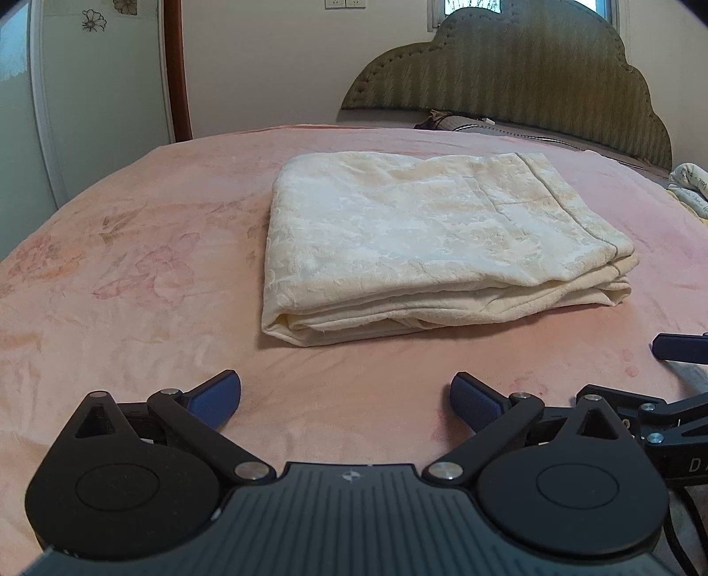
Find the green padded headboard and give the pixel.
(x=531, y=66)
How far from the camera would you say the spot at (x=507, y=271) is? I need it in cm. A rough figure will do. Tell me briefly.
Approximately 16 cm.
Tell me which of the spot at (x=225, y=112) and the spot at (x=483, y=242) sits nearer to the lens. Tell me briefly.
The spot at (x=483, y=242) is closer to the camera.
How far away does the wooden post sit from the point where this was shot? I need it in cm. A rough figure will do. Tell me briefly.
I'd estimate 103 cm.
